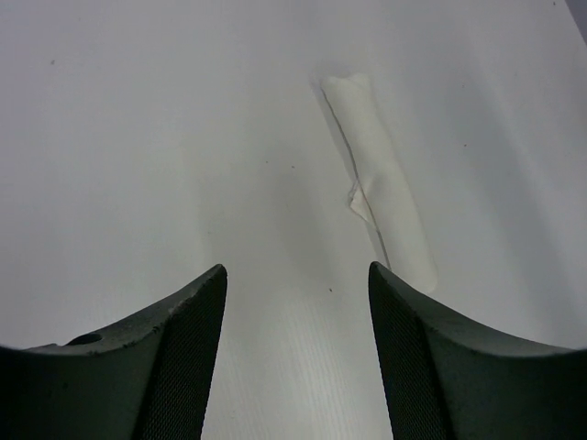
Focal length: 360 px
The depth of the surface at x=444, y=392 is 7.2 cm.
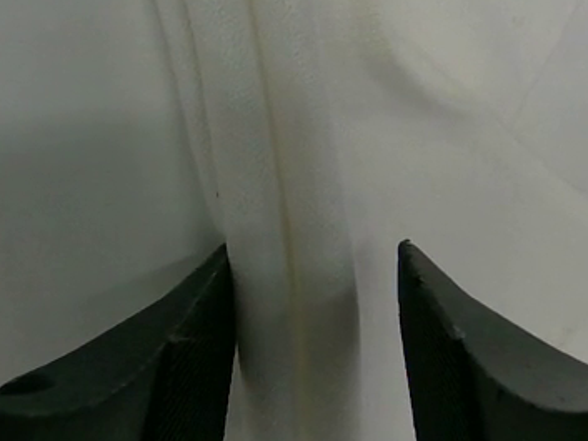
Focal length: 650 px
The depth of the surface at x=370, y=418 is 19.1 cm.
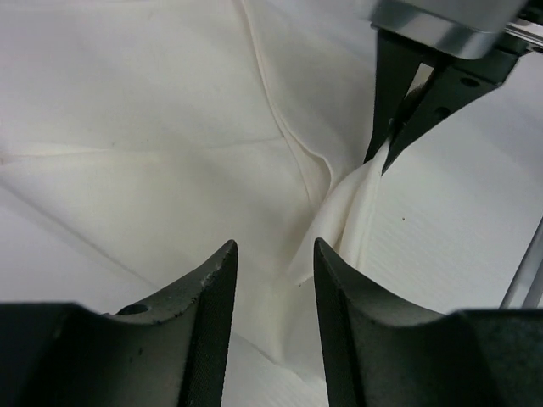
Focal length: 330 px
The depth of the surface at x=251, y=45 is 27.4 cm.
